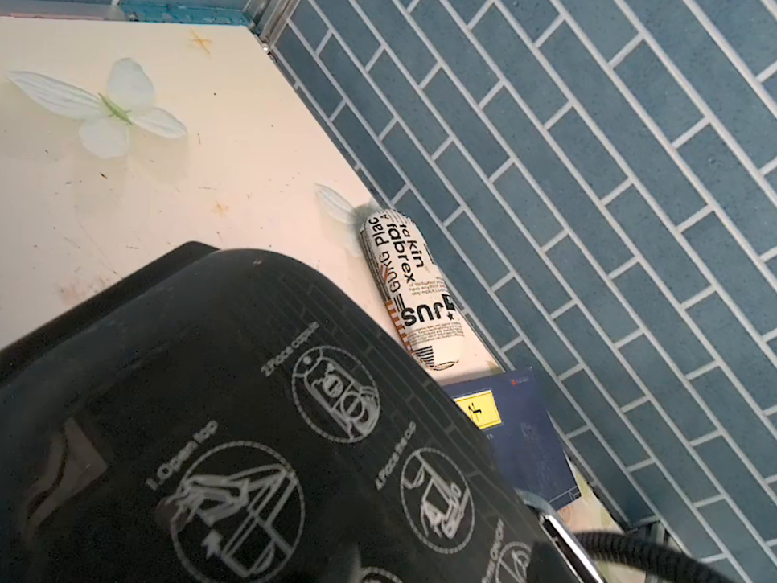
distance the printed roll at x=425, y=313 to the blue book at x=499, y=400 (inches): 4.6
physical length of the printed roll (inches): 6.0
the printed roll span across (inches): 2.3
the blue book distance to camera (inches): 20.9
